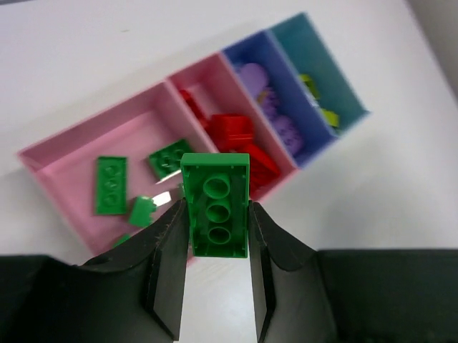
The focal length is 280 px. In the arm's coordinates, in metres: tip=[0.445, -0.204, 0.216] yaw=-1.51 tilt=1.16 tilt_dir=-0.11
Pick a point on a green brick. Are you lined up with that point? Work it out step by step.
Green brick: pixel (215, 178)
Where the gripper would land, going straight down: (219, 206)
Offset right in the picture ≈ -0.007 m
Offset up in the picture ≈ 0.010 m
Picture right, in the arm's axes = (cos(yaw), sin(yaw)) = (cos(-1.51), sin(-1.51)) = (0.061, -0.998)
Picture up, in the arm's axes = (-sin(yaw), cos(yaw)) = (0.998, 0.061)
Move = offset right × picture right + offset up × picture up = -0.007 × (0.061, -0.998) + 0.010 × (0.998, 0.061) = (0.010, 0.008) m
Target = tip + move = (0.445, -0.204) + (0.010, 0.008) = (0.455, -0.196) m
Distance to move = √(0.010² + 0.008²) = 0.013 m
Lined up (within 0.02 m)? 0.013 < 0.02, so yes
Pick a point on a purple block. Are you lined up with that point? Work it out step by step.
Purple block: pixel (283, 124)
Where the gripper would land, going straight down: (219, 206)
Offset right in the picture ≈ 0.151 m
Offset up in the picture ≈ 0.142 m
Picture right, in the arm's axes = (cos(yaw), sin(yaw)) = (cos(-1.51), sin(-1.51)) = (0.061, -0.998)
Picture up, in the arm's axes = (-sin(yaw), cos(yaw)) = (0.998, 0.061)
Move = offset right × picture right + offset up × picture up = 0.151 × (0.061, -0.998) + 0.142 × (0.998, 0.061) = (0.151, -0.142) m
Target = tip + move = (0.445, -0.204) + (0.151, -0.142) = (0.596, -0.346) m
Distance to move = √(0.151² + (-0.142)²) = 0.207 m
Lined up (within 0.02 m)? 0.207 ≥ 0.02, so no
